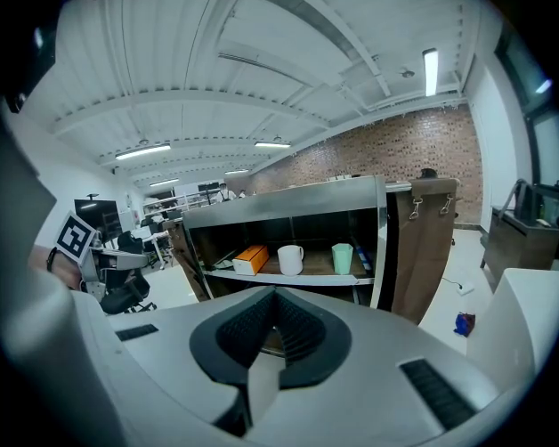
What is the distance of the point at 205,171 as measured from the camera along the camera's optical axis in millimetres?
4758

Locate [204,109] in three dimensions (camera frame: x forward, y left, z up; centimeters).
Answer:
(176.7, 134.3, 201.9)

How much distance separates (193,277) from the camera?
0.71m

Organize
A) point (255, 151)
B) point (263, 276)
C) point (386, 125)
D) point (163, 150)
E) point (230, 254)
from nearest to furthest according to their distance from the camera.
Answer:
point (263, 276) < point (230, 254) < point (386, 125) < point (163, 150) < point (255, 151)

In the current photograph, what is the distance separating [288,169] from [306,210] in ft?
15.36

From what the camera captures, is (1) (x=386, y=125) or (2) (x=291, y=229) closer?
(2) (x=291, y=229)

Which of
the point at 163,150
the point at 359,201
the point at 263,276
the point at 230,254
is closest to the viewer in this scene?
the point at 359,201

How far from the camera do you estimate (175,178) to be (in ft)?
13.56

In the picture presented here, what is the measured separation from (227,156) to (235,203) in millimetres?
4913

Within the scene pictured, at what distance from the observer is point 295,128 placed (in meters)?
3.21

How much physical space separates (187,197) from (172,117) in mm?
3405

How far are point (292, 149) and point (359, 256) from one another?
4.52m

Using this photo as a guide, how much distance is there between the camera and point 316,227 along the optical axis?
0.79 m

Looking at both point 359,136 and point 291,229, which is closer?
point 291,229

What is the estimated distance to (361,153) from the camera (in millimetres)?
2770

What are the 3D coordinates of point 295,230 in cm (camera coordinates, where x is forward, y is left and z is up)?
(83.3, -10.3, -4.2)

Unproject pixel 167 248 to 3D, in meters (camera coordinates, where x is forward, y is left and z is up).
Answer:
(3.120, 3.148, -0.727)

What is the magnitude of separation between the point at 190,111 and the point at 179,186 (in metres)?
3.59

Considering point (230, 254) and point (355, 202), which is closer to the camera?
point (355, 202)

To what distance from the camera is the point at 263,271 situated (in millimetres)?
529

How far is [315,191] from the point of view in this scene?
12.80 inches

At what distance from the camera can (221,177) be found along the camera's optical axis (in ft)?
17.35

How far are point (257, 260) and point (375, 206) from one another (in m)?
0.45
